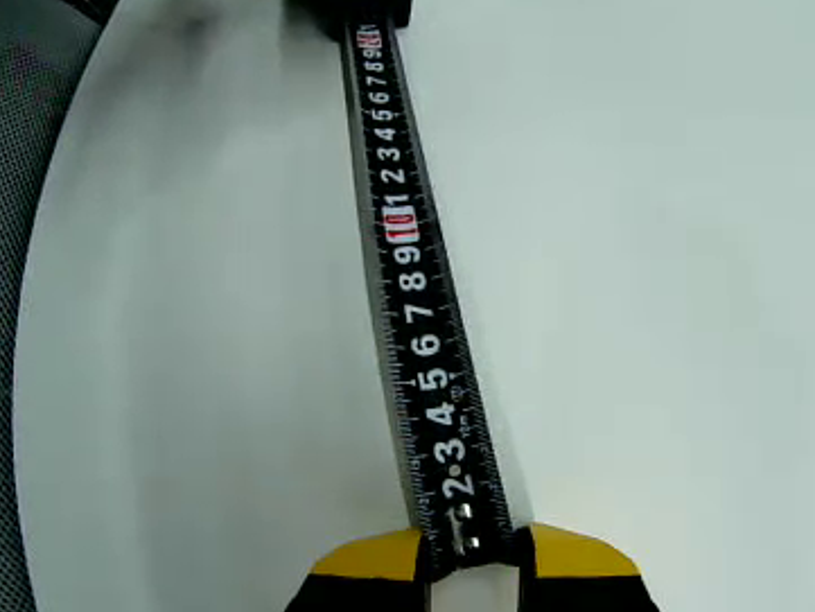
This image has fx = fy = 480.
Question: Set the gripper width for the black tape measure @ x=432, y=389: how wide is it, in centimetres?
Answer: 2.2 cm

